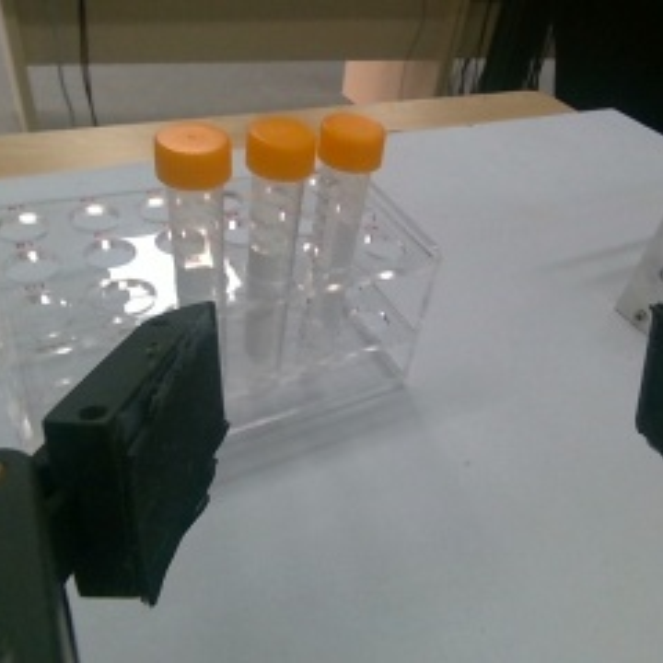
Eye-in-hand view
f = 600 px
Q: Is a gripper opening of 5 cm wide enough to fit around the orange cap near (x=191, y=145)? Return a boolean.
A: true
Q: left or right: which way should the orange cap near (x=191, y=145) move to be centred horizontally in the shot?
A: right
